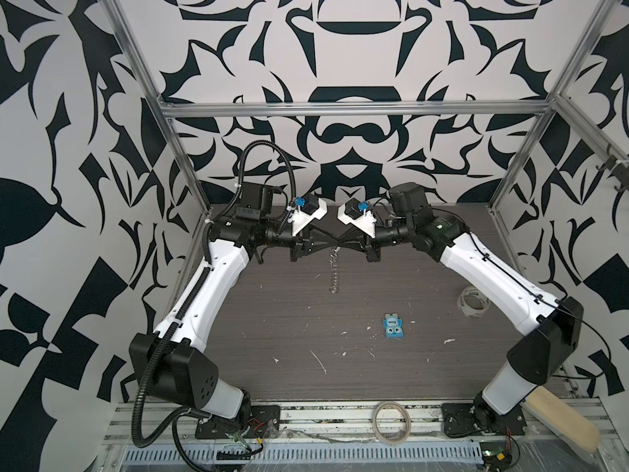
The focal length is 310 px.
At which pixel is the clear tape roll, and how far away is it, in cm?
(407, 413), 75.8 cm
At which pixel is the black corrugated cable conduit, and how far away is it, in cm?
(139, 439), 36.1 cm
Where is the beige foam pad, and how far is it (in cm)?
(585, 434), 71.3 cm
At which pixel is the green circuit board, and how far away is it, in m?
(496, 457), 0.716 m
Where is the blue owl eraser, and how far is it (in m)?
(394, 325), 0.899 m
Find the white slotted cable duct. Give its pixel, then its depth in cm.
(275, 452), 71.6 cm
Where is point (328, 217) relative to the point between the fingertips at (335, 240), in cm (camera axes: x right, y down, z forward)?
-1.2, -4.7, -8.5
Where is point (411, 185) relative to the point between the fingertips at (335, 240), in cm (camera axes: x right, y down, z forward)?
14.8, -10.8, -10.3
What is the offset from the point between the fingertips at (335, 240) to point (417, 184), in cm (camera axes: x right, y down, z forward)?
15.8, -10.8, -11.0
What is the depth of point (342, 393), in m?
0.804
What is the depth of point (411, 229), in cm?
59.3
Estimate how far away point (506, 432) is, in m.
0.736
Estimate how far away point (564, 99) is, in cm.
89.1
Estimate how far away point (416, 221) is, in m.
0.591
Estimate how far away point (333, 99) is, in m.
0.931
